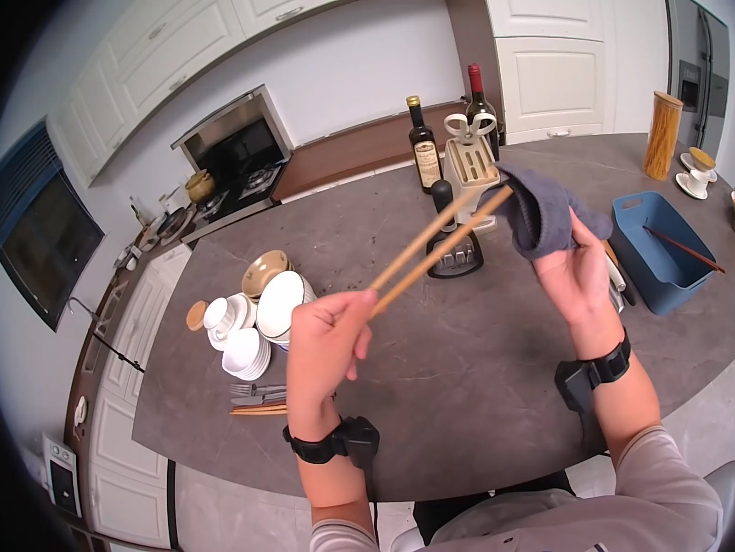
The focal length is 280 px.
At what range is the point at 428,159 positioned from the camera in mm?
631

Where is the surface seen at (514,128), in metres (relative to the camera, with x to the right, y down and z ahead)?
(0.615, -0.636, 0.973)

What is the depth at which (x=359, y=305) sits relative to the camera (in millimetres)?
247

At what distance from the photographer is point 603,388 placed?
0.684 ft

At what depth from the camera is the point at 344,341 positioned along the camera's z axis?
0.24m

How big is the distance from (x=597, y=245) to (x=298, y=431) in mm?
349

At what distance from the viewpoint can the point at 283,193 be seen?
4.595 feet

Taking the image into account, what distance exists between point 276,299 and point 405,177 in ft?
1.90

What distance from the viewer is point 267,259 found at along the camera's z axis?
2.099ft

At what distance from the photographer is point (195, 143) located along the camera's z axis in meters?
1.64

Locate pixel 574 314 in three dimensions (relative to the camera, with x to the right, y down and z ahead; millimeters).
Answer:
(205, 42, 224)

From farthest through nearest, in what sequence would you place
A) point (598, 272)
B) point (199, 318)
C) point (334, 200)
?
1. point (334, 200)
2. point (199, 318)
3. point (598, 272)

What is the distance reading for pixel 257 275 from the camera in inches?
25.39

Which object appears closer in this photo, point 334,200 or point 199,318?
point 199,318

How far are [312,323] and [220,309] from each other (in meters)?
0.49

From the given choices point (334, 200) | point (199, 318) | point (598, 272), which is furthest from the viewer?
point (334, 200)

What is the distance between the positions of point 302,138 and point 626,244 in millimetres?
1795

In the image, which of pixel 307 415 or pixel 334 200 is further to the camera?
pixel 334 200

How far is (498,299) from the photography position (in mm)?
464

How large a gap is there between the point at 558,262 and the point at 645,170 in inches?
28.28

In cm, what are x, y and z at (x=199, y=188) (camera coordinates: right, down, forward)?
(-107.8, -52.3, 149.6)

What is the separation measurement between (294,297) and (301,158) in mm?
1378
